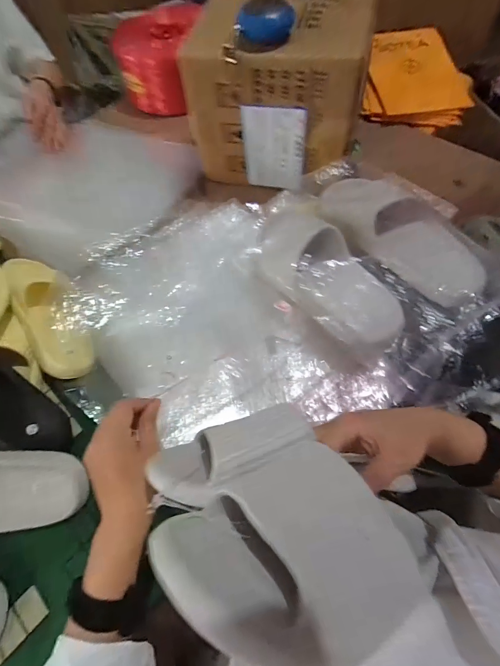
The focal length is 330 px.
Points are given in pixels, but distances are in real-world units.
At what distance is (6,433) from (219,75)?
0.608 m

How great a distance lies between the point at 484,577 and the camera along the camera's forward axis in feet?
0.743

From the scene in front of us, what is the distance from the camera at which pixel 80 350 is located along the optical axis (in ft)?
1.620

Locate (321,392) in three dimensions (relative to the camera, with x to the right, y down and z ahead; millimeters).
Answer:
(97, 80, 447)

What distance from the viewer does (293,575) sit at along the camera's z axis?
17.5 cm

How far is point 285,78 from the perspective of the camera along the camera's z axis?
0.494m

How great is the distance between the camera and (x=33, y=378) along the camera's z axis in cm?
50.2

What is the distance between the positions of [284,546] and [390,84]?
1007 millimetres

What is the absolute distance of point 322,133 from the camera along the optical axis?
0.545m

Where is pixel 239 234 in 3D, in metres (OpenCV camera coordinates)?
(-0.017, -0.167, 0.559)

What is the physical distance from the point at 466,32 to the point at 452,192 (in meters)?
0.953

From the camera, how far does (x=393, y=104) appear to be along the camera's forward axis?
0.816m

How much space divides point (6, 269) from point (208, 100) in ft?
1.399

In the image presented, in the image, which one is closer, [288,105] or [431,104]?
[288,105]

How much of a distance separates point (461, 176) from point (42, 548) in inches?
35.79

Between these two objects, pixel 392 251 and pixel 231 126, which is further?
pixel 231 126

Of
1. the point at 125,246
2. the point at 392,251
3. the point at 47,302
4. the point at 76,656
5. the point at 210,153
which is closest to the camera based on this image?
the point at 76,656

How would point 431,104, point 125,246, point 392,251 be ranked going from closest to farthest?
point 392,251 → point 125,246 → point 431,104

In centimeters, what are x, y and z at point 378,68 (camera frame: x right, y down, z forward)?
(31.3, -64.3, 80.3)

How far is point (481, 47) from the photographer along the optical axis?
1134 millimetres

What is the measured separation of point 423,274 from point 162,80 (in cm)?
77.4

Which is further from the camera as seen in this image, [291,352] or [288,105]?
[288,105]

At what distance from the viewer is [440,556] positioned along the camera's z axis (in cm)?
25.5
